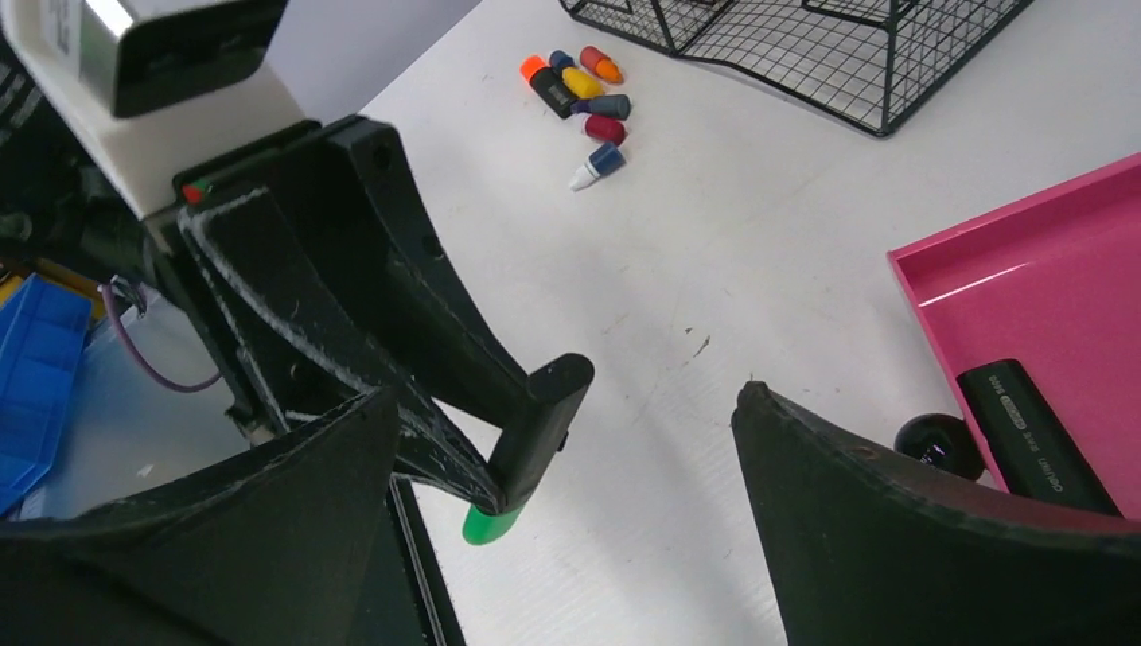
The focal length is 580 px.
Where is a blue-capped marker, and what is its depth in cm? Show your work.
Position in the image: (607, 160)
Endpoints: (570, 186), (618, 151)
Span in pixels = √((618 − 570)² + (186 − 151)²) = 59 px
True span ≈ 5.0 cm
Depth = focal length × true span ÷ span in pixels = 580 × 5.0 ÷ 59 = 49.2 cm
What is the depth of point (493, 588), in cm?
36.8
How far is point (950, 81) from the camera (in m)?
0.38
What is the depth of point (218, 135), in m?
0.16
